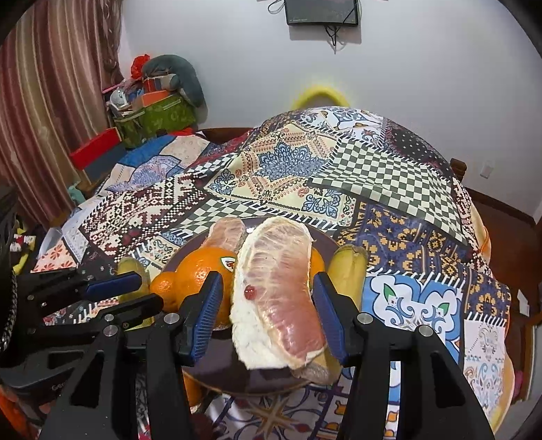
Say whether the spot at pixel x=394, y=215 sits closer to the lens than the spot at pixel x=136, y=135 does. yes
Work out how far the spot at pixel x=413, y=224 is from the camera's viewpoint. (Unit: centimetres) 25.1 centimetres
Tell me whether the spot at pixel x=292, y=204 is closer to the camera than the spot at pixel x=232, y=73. yes
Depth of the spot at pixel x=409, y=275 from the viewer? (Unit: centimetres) 18.9 centimetres
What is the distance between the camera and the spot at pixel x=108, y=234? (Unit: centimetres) 26.5 centimetres
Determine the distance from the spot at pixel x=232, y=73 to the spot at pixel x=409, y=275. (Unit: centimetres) 153.8 centimetres
